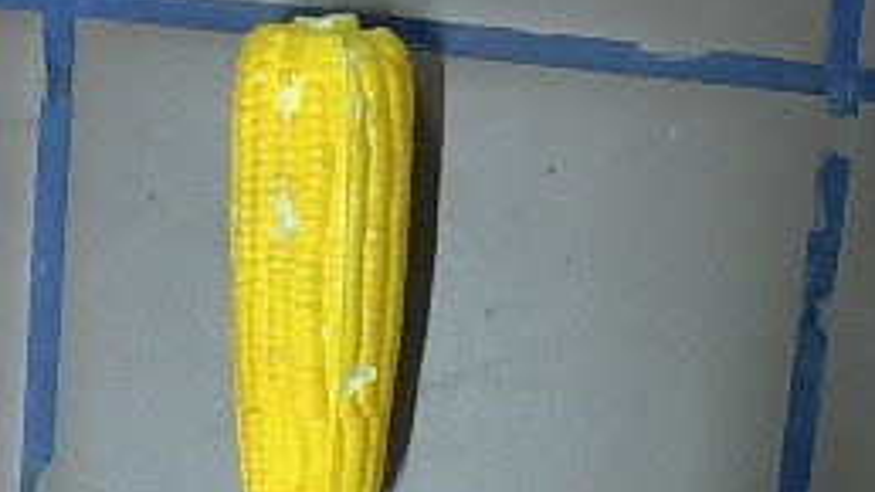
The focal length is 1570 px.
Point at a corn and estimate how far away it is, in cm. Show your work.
Location: (320, 86)
Edges: (233, 318), (403, 325)
Size in pixels = sqrt((403 - 233)^2 + (325 - 318)^2) = 170 px
Actual size ≈ 4.9 cm
Depth = focal length * actual size / size in pixels = 1570 * 4.9 / 170 = 45.3 cm
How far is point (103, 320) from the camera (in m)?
0.496
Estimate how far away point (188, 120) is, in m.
0.486
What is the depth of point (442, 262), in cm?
49.3
